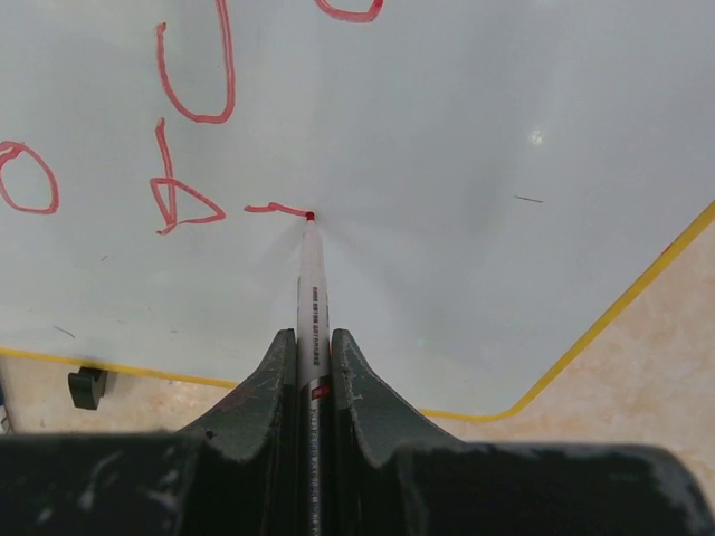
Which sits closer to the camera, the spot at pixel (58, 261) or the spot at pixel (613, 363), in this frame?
The spot at pixel (58, 261).
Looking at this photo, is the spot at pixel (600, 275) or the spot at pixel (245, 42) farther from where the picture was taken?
The spot at pixel (600, 275).
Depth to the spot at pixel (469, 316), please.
23.4 cm.
